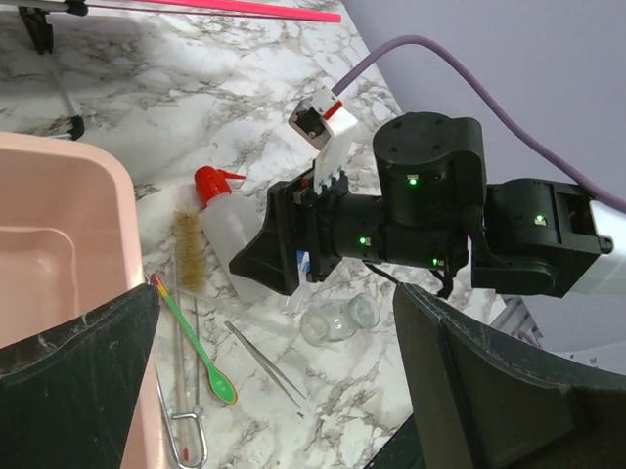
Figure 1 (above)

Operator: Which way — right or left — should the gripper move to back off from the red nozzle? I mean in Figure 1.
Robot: right
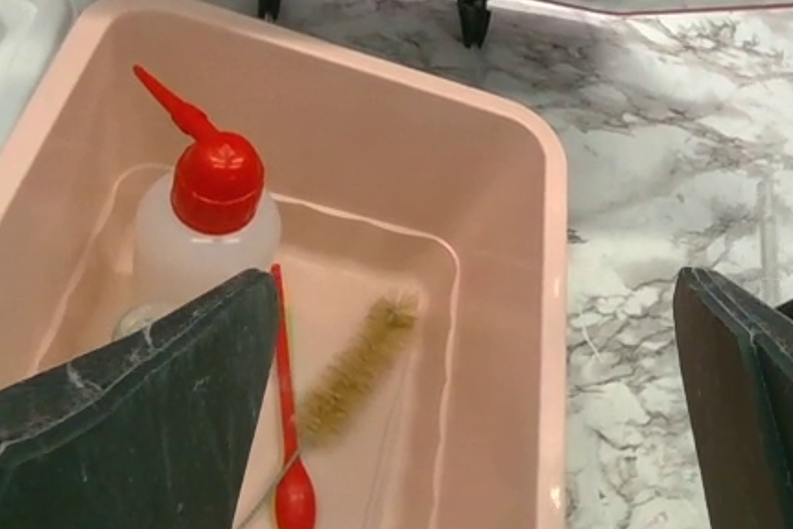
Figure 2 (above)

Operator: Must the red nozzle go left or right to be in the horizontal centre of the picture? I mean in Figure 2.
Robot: right
